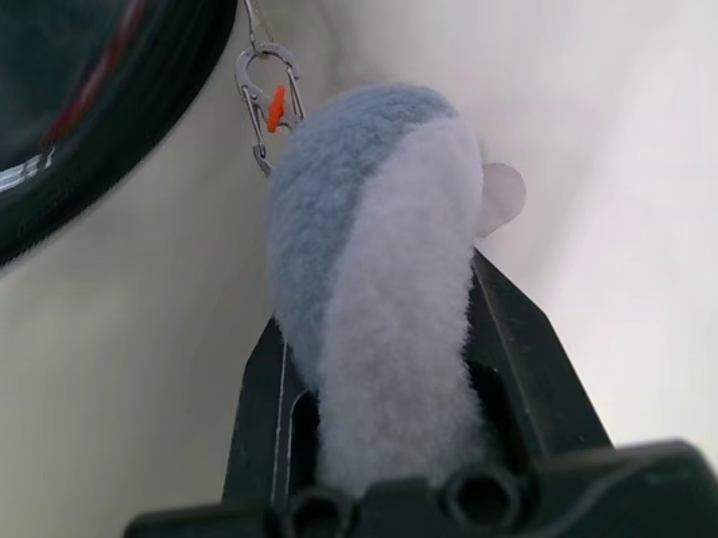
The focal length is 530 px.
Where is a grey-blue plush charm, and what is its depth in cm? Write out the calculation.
Position in the image: (371, 283)
Edge pixels: (350, 493), (412, 86)
Size in the image = sqrt((412 - 350)^2 + (493 - 86)^2) = 412 px
True size: about 5.2 cm
Distance from the camera = focal length * true size / size in the image = 530 * 5.2 / 412 = 6.7 cm
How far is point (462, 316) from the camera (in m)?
0.065
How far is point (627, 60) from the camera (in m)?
0.149
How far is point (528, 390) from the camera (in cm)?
5.8
